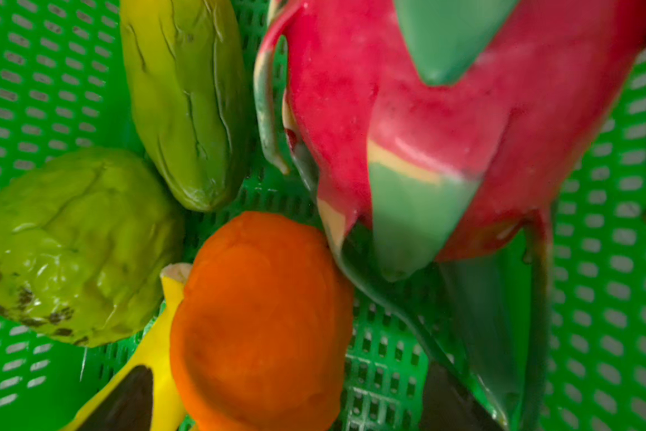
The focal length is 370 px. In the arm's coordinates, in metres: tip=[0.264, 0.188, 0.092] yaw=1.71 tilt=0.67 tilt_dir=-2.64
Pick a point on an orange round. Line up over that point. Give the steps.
Orange round: pixel (259, 331)
Where the gripper would land: (293, 370)
Gap right in the image ~ -0.010 m
Gap up in the image ~ 0.009 m
Image right, in the arm's axes = (cos(yaw), sin(yaw)) = (cos(1.71), sin(1.71)) = (-0.139, 0.990)
Image up, in the arm's axes = (-sin(yaw), cos(yaw)) = (-0.990, -0.139)
Move = gap right * image right + gap up * image up = -0.010 * (-0.139, 0.990) + 0.009 * (-0.990, -0.139) = (-0.008, -0.011) m
Target = tip + move = (0.264, 0.188) + (-0.008, -0.011) = (0.256, 0.177) m
Length of the move = sqrt((-0.008)**2 + (-0.011)**2) = 0.014 m
Lined up to begin with (within 0.02 m)? 0.014 < 0.02, so yes
